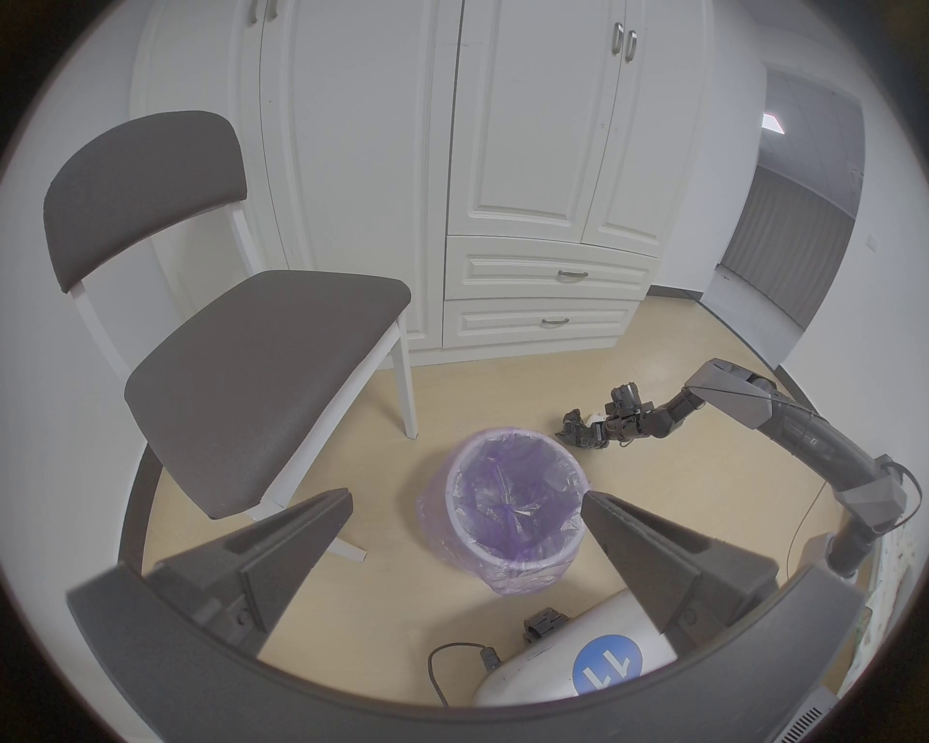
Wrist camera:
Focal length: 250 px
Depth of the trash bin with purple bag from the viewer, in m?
0.424 m
